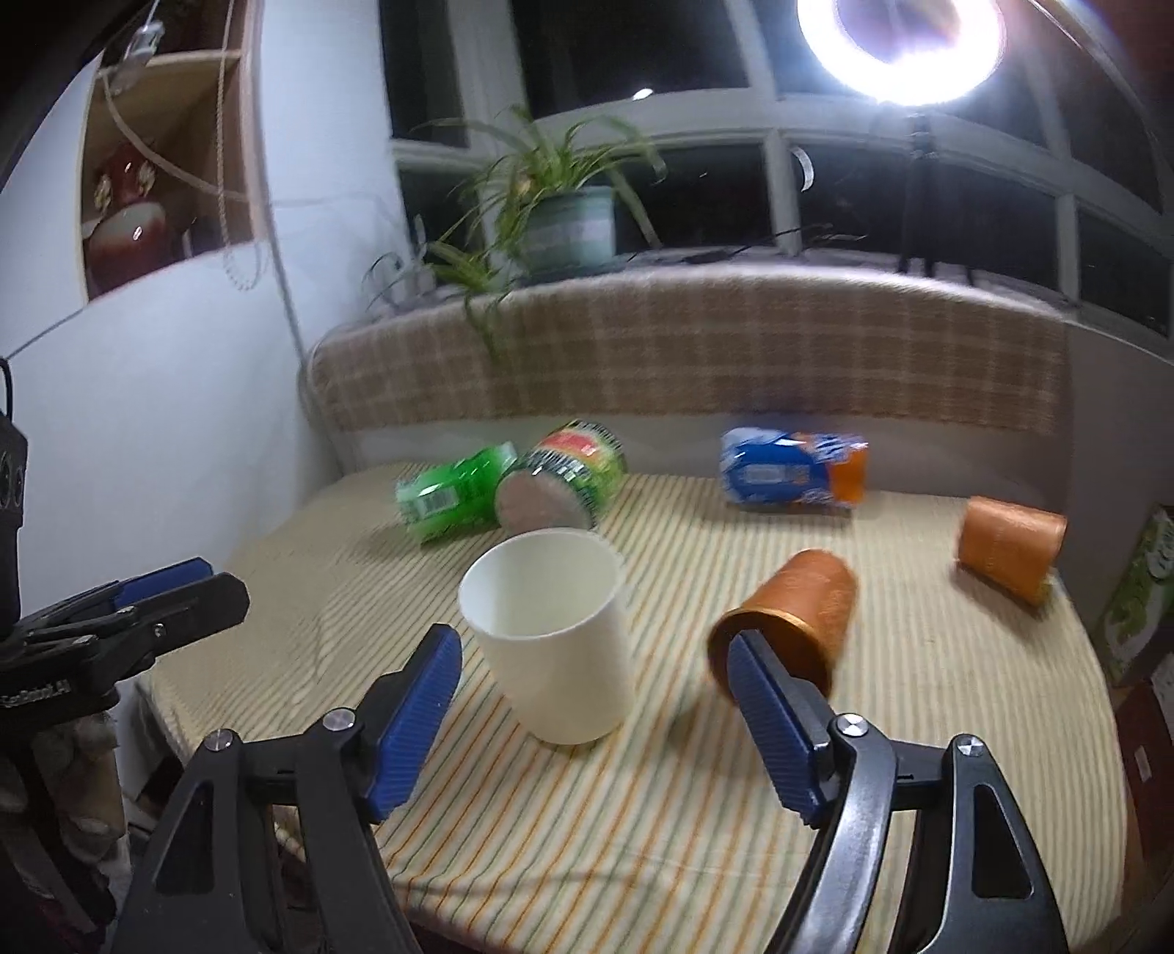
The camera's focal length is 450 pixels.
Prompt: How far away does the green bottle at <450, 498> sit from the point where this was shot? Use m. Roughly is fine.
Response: 0.39 m

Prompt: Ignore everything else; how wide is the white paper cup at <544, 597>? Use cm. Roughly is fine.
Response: 6 cm

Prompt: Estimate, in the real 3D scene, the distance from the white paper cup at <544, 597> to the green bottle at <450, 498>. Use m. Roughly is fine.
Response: 0.19 m

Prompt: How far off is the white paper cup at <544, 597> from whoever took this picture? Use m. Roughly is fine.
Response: 0.24 m

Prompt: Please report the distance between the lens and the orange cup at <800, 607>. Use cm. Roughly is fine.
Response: 19 cm

